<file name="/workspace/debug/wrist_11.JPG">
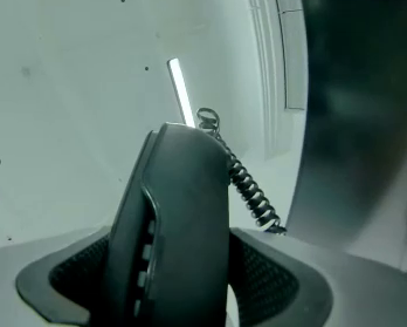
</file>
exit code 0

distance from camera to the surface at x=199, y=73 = 3.12 meters
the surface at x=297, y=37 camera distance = 2.48 meters
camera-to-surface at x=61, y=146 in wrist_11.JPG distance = 1.73 meters
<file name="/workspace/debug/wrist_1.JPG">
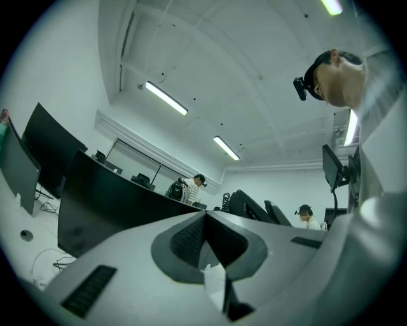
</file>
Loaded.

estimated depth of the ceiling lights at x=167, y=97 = 1.80 meters
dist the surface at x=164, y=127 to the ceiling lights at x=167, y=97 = 1.43 meters
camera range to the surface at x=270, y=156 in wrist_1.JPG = 3.12 meters
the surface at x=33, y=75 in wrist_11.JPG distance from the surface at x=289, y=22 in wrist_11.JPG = 3.79 meters
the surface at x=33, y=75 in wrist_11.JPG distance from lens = 1.21 meters
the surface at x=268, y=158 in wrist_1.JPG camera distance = 3.13 meters
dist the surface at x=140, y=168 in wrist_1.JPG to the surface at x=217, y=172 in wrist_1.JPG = 3.04 meters
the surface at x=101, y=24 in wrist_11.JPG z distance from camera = 1.61 meters
